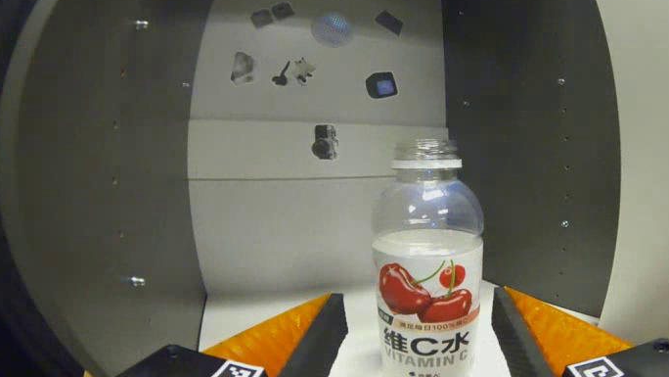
Is the spot at 647,210 less than 8 centimetres from the camera? Write 1 for yes and 0 for no. -> 0
Is the spot at 490,1 less than 17 centimetres from the camera? Write 1 for yes and 0 for no. -> 0
Is the spot at 350,206 less than 94 centimetres from the camera? Write 1 for yes and 0 for no. -> 1
Is the spot at 422,290 less than 8.4 centimetres from the camera? Write 1 for yes and 0 for no. -> 0
Is the spot at 223,262 less than 79 centimetres from the camera? Write 1 for yes and 0 for no. -> 1
Is the spot at 501,53 less than 20 centimetres from the camera? Write 1 for yes and 0 for no. -> 0
The spot at 470,97 — depth, in cm? -> 37.3 centimetres
Checking: how far is the spot at 422,290 from the spot at 490,1, in cm? -> 40.5 centimetres
